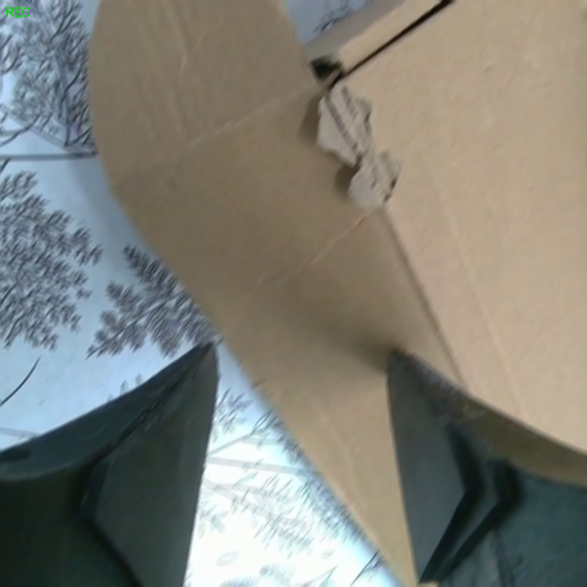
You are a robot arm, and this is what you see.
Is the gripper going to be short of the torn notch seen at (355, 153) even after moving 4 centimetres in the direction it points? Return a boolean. false
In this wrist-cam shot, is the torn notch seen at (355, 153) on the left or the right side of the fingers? Going by the photo, right.
